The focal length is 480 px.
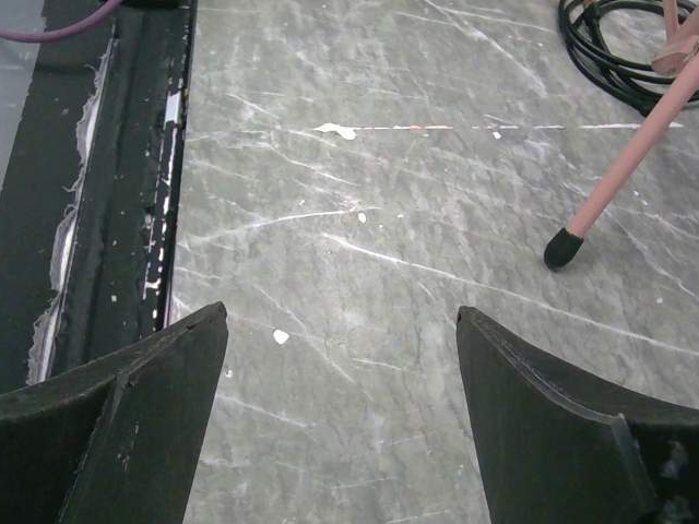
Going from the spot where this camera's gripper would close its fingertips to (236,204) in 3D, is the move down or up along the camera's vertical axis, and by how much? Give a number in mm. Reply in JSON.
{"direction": "up", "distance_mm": 60}

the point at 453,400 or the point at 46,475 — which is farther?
the point at 453,400

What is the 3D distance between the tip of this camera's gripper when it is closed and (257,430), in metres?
0.168

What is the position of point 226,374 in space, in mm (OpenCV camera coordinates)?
(-77, 71, 298)

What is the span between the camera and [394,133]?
0.388m

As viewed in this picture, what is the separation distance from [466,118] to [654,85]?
190 millimetres

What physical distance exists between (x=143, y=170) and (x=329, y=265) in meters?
0.158

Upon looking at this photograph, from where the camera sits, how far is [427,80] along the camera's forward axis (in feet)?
1.364

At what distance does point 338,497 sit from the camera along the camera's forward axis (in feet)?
0.894

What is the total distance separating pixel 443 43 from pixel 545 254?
0.228m

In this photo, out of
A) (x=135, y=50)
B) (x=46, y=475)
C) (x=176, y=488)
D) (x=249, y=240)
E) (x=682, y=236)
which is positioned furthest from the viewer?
(x=135, y=50)

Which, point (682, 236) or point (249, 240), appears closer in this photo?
point (249, 240)

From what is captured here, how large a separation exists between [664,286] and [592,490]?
13.63 inches

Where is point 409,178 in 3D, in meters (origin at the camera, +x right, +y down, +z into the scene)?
(0.047, -0.065, 0.370)

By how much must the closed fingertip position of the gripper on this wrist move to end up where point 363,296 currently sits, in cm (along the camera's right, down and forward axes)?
(1.3, 0.6, 17.7)

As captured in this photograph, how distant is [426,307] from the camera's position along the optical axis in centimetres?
32.6

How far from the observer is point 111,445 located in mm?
82

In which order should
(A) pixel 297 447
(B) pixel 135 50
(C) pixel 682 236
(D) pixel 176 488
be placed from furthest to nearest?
(B) pixel 135 50, (C) pixel 682 236, (A) pixel 297 447, (D) pixel 176 488

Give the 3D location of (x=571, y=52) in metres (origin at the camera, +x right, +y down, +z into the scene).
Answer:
(0.211, -0.198, 0.441)

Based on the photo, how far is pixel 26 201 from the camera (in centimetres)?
33.5

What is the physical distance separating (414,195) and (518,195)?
8.3cm

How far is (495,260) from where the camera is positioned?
34.5cm

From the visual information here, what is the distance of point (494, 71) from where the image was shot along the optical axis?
0.427 m

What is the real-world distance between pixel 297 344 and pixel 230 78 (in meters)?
0.239

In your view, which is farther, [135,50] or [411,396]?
[135,50]

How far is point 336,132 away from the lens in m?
0.384

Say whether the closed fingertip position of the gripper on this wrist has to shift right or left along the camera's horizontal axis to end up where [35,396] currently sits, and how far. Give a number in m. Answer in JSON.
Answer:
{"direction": "left", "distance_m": 0.049}
